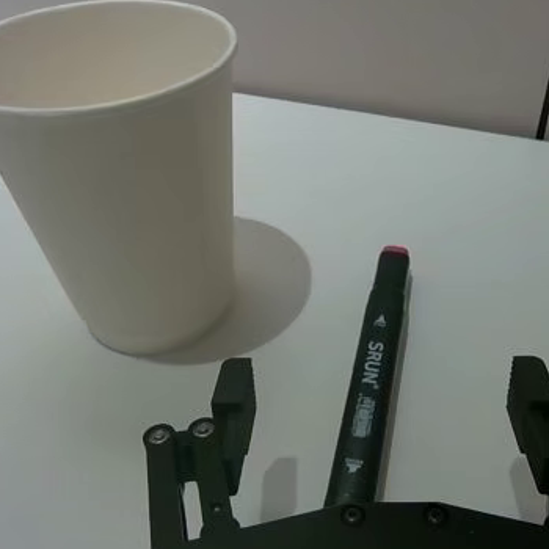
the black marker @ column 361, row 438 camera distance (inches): 7.7
